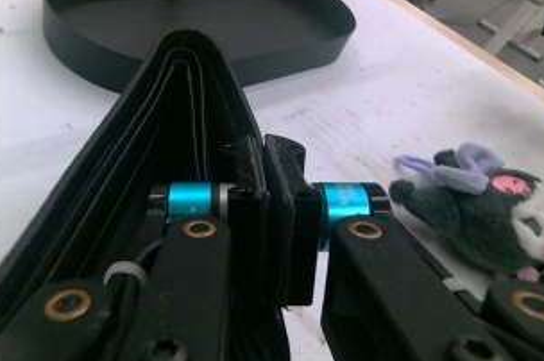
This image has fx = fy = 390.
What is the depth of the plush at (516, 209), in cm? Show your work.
True size ≈ 6.2 cm
Endpoints: (483, 267), (535, 177)
Size in pixels = √((535 - 483)² + (267 - 177)²) = 104 px
Depth = focal length × true size / size in pixels = 390 × 6.2 / 104 = 23.2 cm
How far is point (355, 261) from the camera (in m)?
0.066
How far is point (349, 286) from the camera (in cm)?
6.8
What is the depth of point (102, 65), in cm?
23.9
